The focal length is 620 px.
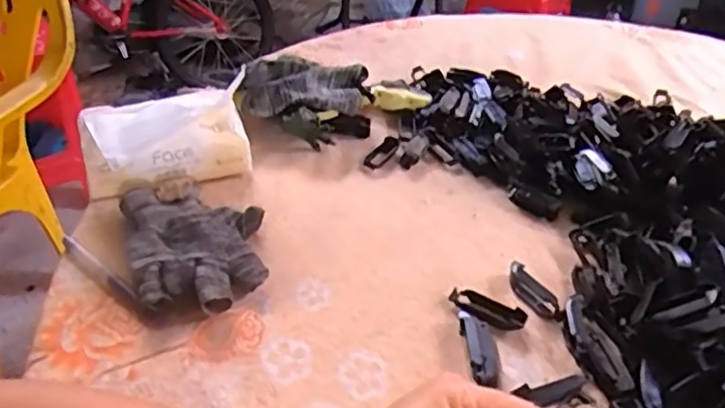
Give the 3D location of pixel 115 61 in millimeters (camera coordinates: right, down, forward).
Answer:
(-807, -467, 1967)

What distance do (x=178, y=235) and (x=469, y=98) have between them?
358mm

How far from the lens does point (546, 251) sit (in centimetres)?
52.4

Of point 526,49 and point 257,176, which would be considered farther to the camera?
point 526,49

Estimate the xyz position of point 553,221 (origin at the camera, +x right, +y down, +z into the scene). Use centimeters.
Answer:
(17.0, 1.5, 56.3)

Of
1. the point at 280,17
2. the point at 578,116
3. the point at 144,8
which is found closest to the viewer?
the point at 578,116

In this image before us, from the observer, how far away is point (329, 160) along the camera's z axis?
0.60 metres

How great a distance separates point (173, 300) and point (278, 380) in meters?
0.09

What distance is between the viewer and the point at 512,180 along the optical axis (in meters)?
0.59

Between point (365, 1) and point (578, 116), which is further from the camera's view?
point (365, 1)

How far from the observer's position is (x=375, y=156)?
23.91 inches

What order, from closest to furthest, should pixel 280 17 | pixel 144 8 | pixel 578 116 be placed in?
pixel 578 116 → pixel 144 8 → pixel 280 17

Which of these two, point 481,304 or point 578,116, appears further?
point 578,116

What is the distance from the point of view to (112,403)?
0.984 ft

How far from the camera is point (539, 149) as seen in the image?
578mm

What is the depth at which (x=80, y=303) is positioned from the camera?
1.412 ft

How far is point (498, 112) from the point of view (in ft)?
2.12

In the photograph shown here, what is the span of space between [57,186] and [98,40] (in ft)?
1.89

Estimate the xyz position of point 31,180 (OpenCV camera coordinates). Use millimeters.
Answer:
(-621, -44, 1136)

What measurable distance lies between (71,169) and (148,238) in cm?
118.2

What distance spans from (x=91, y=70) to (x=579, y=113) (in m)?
1.78

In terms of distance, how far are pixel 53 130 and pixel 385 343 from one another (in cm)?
145.9

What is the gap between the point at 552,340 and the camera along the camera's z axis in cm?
45.0
